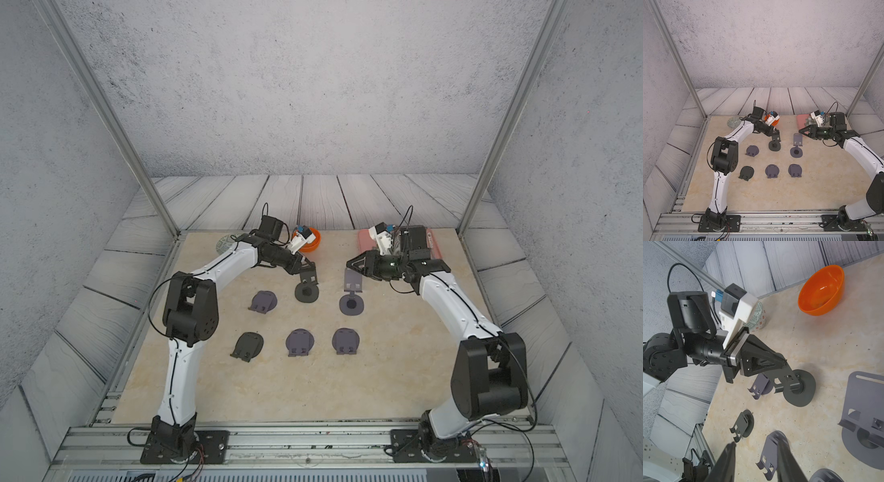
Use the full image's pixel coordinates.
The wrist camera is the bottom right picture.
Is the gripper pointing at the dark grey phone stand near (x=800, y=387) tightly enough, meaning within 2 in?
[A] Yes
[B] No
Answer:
B
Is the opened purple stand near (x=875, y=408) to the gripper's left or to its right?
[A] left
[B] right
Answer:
B
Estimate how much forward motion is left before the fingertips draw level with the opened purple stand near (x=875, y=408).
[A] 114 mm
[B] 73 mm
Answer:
B
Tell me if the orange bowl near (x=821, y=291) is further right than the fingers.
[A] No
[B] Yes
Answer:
B
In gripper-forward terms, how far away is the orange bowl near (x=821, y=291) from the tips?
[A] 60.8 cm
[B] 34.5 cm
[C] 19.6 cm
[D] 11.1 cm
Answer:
B
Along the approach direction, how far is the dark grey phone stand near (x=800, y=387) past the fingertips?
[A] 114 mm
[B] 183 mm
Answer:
B
